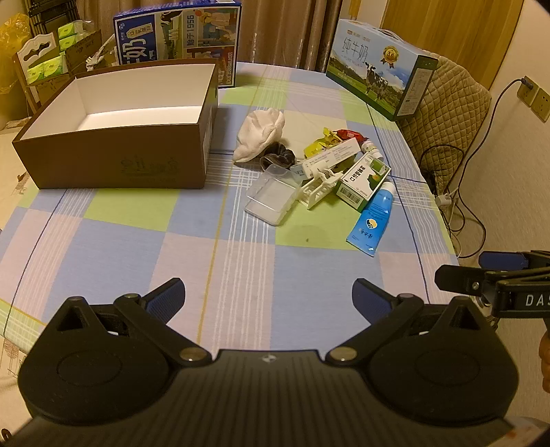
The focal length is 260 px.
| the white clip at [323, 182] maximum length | 6.5 centimetres |
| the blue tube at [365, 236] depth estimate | 34.8 centimetres |
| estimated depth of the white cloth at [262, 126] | 38.8 centimetres |
